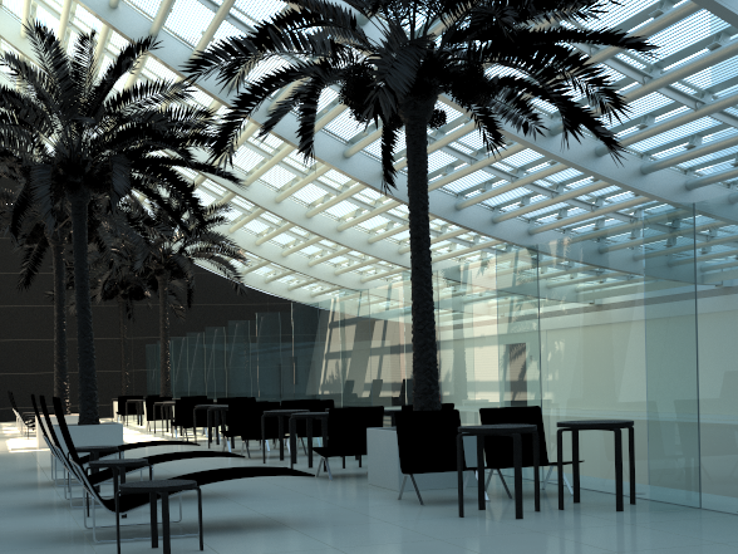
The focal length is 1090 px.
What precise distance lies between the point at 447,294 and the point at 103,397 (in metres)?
28.5

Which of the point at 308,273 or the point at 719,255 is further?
the point at 308,273

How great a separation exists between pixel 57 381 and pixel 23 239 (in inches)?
133

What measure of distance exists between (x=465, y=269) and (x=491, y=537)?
637 centimetres

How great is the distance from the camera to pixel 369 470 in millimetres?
12389

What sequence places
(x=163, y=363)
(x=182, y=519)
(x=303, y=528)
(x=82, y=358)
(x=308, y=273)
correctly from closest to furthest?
(x=303, y=528)
(x=182, y=519)
(x=82, y=358)
(x=163, y=363)
(x=308, y=273)

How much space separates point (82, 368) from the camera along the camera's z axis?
16.6 meters

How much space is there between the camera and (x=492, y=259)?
13.4 metres

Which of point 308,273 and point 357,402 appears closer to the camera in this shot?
point 357,402

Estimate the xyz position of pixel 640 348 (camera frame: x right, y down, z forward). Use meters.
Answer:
(2.55, 0.68, 10.34)

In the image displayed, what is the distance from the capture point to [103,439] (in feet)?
52.7

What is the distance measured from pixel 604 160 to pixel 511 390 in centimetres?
875

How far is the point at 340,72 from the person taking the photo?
12032 mm

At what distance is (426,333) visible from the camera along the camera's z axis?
483 inches

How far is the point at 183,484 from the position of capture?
25.1 ft

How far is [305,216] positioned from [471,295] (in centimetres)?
1703

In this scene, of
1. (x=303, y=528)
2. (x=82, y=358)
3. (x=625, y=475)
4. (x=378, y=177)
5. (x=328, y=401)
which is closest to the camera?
(x=303, y=528)

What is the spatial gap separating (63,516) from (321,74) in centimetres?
509

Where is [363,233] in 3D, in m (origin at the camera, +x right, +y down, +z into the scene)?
(-0.16, -1.19, 31.10)

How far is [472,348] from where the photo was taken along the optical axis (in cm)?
1389

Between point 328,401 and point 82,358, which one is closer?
point 82,358

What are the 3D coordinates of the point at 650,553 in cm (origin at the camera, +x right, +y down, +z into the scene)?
(188, 184, 719)

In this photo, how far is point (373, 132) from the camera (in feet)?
74.7
